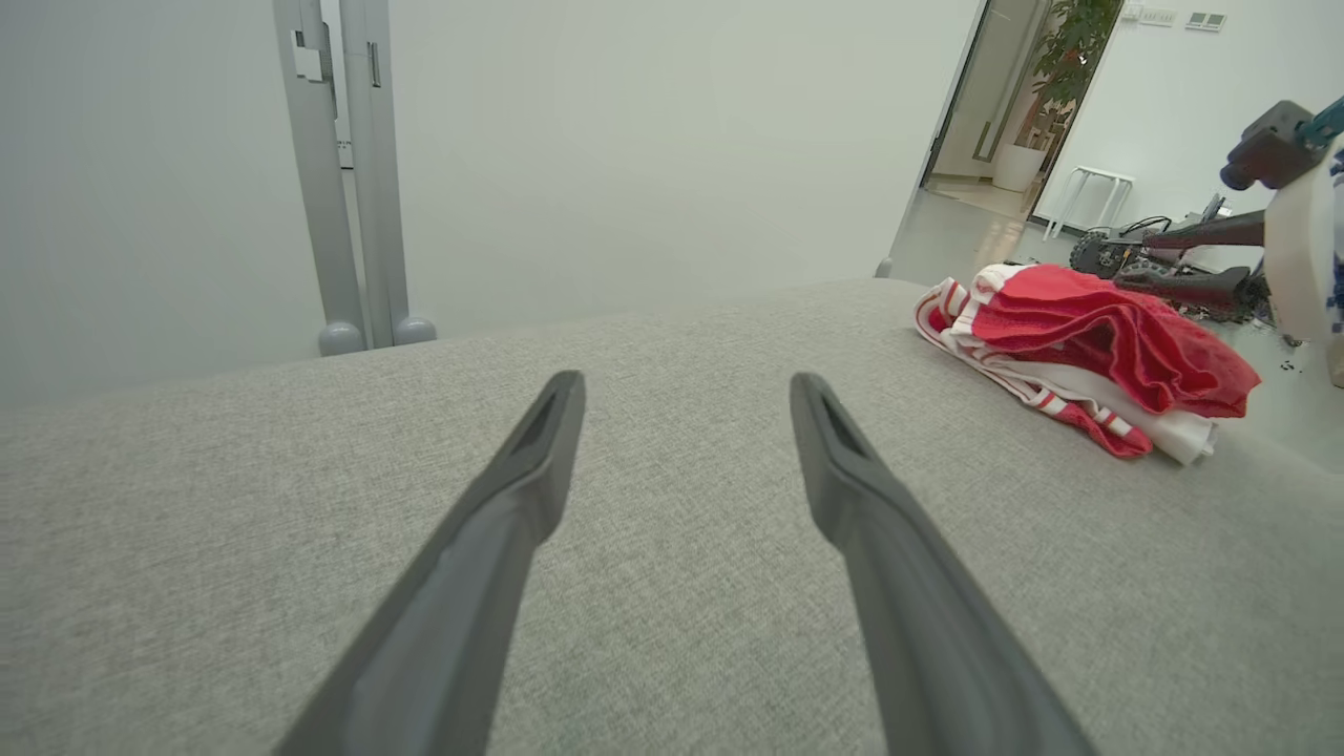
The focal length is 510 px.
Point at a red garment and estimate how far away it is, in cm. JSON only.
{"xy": [1056, 316], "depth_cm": 30.9}
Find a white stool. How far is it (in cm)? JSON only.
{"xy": [1089, 171], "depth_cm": 291.6}
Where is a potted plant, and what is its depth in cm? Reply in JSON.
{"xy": [1071, 64], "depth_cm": 344.5}
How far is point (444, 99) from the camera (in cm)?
48.7
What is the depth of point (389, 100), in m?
0.460
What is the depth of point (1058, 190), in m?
3.131
